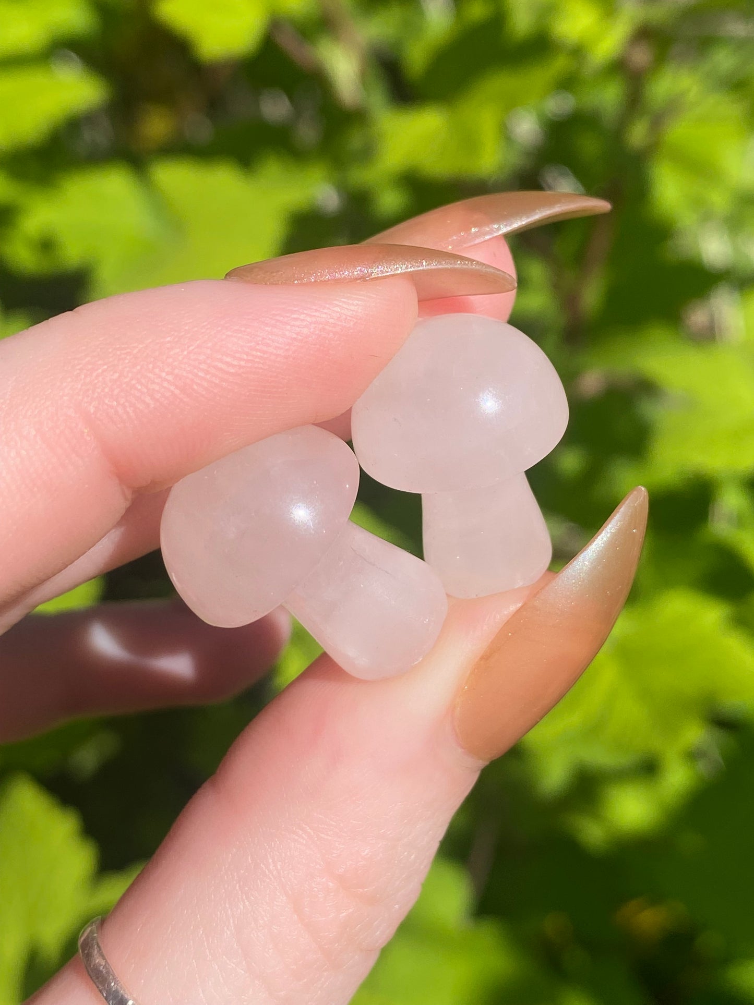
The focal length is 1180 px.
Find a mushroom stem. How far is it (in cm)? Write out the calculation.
Pixel: (370, 604)
Opposite edges: (314, 568), (430, 646)
Size in pixels = sqrt((430 - 314)^2 + (646 - 568)^2) = 140 px
True size ≈ 1.1 cm
Depth = focal length * true size / size in pixels = 1180 * 1.1 / 140 = 9.3 cm
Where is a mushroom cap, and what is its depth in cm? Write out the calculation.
Pixel: (459, 408)
Opposite edges: (355, 446), (556, 372)
Size in pixels = sqrt((556 - 355)^2 + (446 - 372)^2) = 214 px
True size ≈ 1.6 cm
Depth = focal length * true size / size in pixels = 1180 * 1.6 / 214 = 8.8 cm
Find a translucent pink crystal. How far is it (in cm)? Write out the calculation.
Pixel: (300, 553)
Opposite edges: (181, 481), (434, 639)
Size in pixels = sqrt((434 - 181)^2 + (639 - 481)^2) = 298 px
True size ≈ 2.2 cm
Depth = focal length * true size / size in pixels = 1180 * 2.2 / 298 = 8.7 cm
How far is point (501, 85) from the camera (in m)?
0.122
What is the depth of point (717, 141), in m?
0.128
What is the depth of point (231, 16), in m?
0.120
